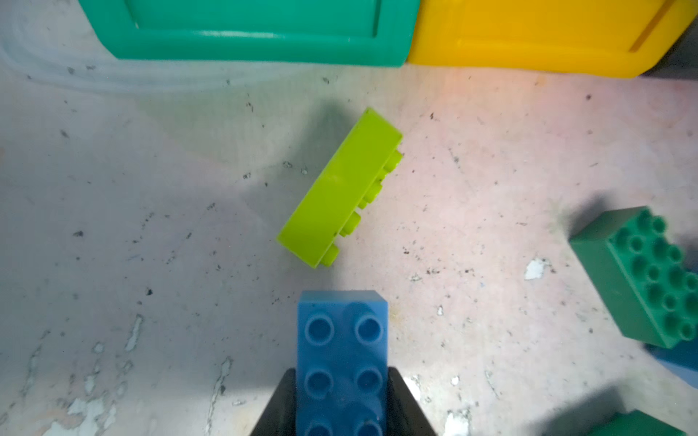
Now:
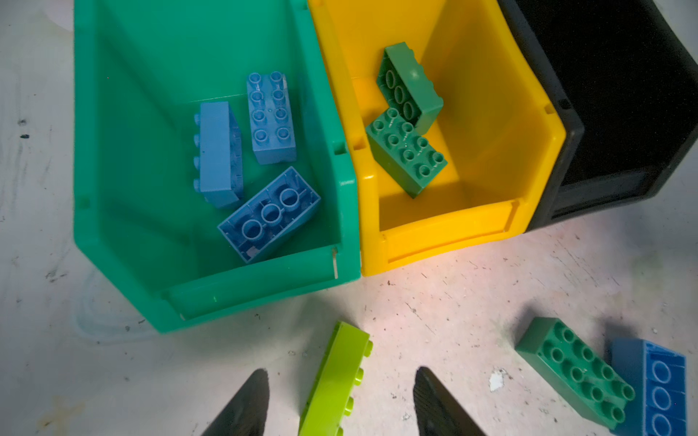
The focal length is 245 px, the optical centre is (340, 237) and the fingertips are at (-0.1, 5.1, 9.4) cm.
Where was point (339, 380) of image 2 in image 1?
[347, 181]
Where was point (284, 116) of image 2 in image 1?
out of view
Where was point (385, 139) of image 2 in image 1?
out of view
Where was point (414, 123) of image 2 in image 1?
out of view
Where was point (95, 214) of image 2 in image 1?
out of view
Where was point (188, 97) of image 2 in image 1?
out of view
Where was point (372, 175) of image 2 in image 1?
out of view
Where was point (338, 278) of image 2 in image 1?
[377, 36]
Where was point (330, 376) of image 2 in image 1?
[337, 170]
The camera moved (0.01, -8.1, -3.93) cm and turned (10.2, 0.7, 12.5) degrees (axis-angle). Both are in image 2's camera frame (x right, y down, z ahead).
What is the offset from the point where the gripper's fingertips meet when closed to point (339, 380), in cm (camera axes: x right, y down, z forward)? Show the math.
In image 1: (347, 181)
Lens distortion: small, but non-square pixels can throw off triangulation
Depth ≈ 14.2 cm
Right of the camera ≈ 0.0 cm
Down from the camera ≈ 7.7 cm
From the fingertips = (right, down, depth) − fingertips = (0.0, 7.7, 14.2) − (-0.1, 5.1, 9.4) = (0.1, 2.6, 4.8) cm
Between the fingers? no
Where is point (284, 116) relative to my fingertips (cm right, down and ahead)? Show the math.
In image 1: out of view, so can't triangulate
Depth ≈ 18.5 cm
Right of the camera ≈ -4.3 cm
Down from the camera ≈ -8.6 cm
From the fingertips = (right, down, depth) − fingertips = (-4.3, -8.6, 18.5) − (-0.1, 5.1, 9.4) = (-4.2, -13.7, 9.1) cm
Between the fingers? no
